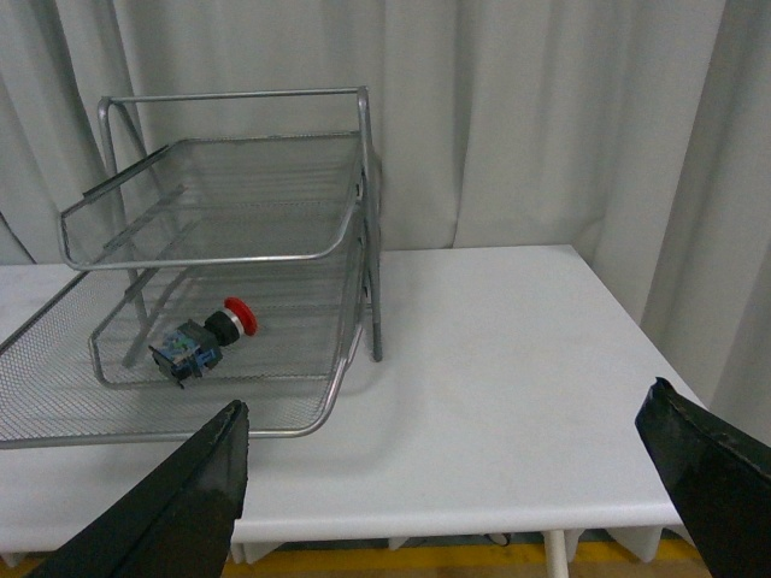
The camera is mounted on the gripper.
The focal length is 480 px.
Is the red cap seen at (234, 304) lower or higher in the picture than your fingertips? In the picture, the red cap seen at (234, 304) appears higher than the fingertips.
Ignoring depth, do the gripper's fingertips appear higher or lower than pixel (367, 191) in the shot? In the shot, the gripper's fingertips appear lower than pixel (367, 191).
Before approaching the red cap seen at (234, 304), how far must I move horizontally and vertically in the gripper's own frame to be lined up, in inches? It's 5.3 inches to the left and 5.4 inches down.
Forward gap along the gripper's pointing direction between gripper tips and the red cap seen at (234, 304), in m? The red cap seen at (234, 304): 0.265 meters.
